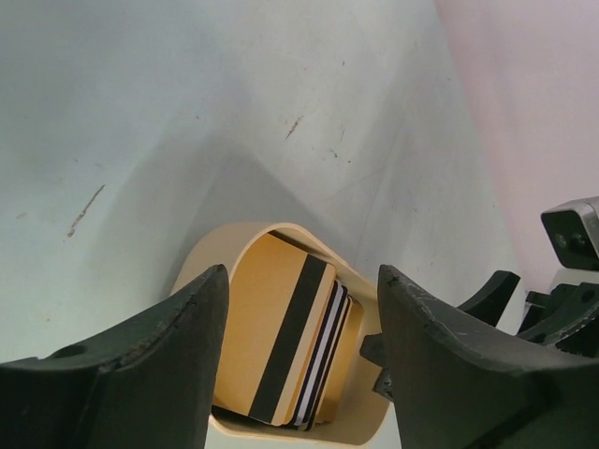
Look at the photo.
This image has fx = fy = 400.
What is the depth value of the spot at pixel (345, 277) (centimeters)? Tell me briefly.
The spot at pixel (345, 277) is at a depth of 25.1cm.

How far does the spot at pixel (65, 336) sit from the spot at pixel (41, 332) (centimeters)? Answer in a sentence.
Measured point to point, the spot at pixel (41, 332) and the spot at pixel (65, 336) are 0.9cm apart.

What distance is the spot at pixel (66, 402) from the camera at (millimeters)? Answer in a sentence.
In this image, the depth of the spot at pixel (66, 402) is roughly 50mm.

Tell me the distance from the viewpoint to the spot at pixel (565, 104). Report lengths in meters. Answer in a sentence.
The spot at pixel (565, 104) has a depth from the camera of 0.463m.

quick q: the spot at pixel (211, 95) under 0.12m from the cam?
No.

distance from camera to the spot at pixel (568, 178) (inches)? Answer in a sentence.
The camera is separated from the spot at pixel (568, 178) by 21.9in.

